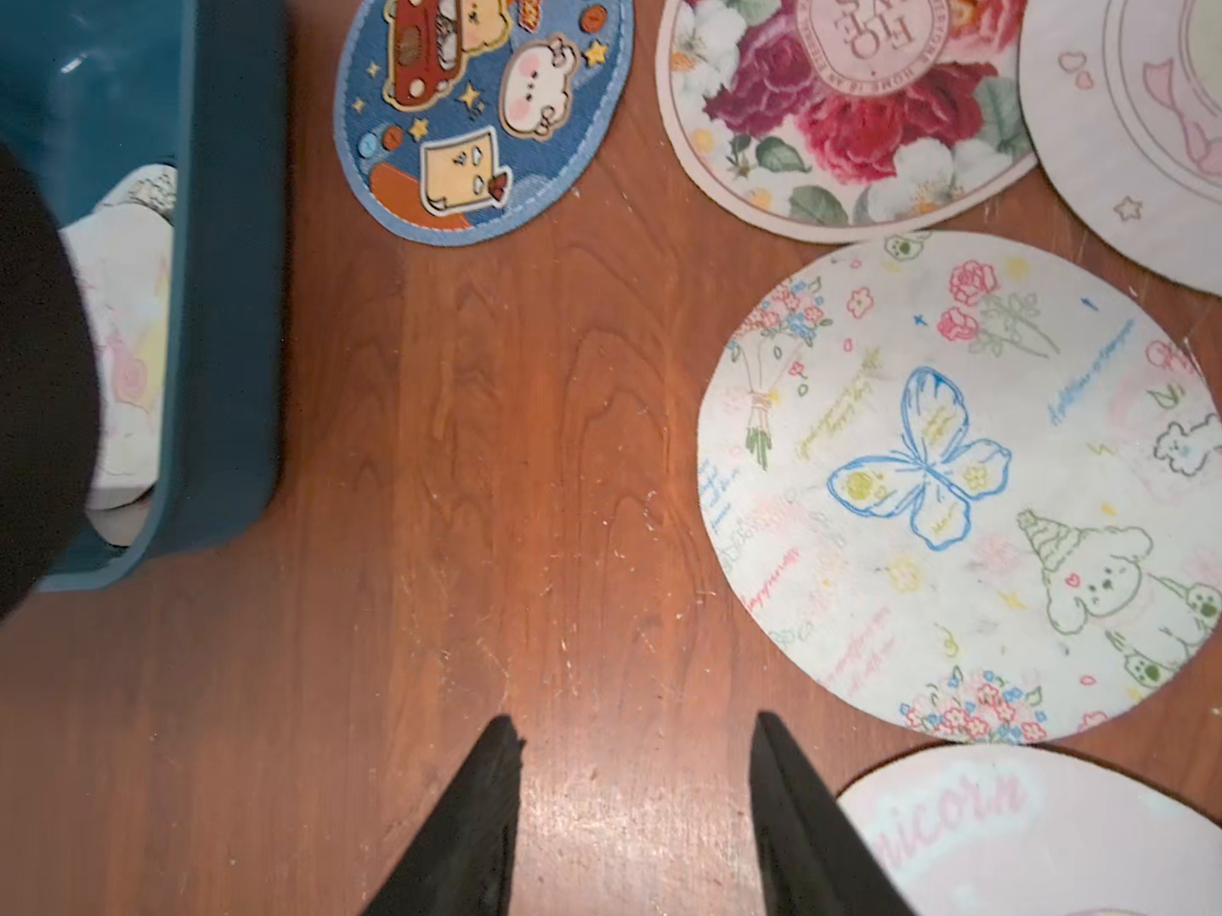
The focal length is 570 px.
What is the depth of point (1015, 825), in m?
0.20
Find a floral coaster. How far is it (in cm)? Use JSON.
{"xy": [839, 35], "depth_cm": 24.0}
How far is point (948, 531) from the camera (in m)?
0.21
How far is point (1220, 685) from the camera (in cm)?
18.5
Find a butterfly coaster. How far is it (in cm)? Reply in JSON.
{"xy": [975, 502], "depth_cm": 21.0}
